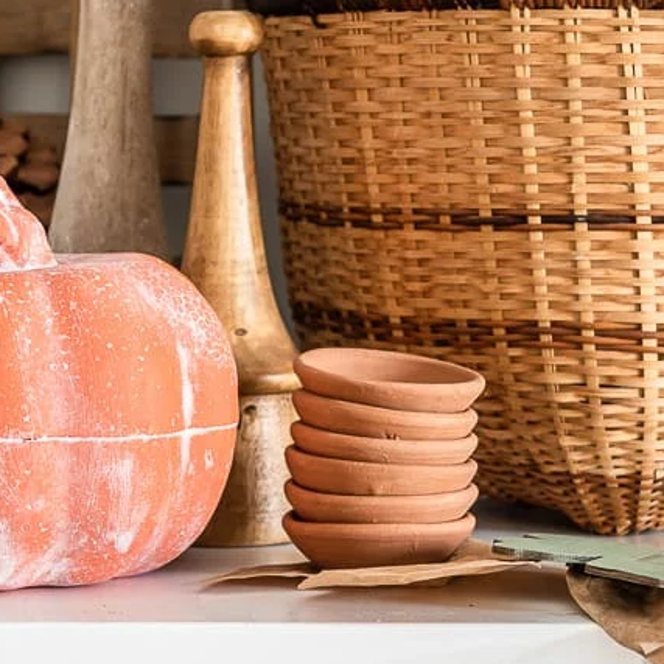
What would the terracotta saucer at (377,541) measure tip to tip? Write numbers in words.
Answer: Six centimetres.
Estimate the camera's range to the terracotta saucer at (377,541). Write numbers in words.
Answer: Eighty-five centimetres.
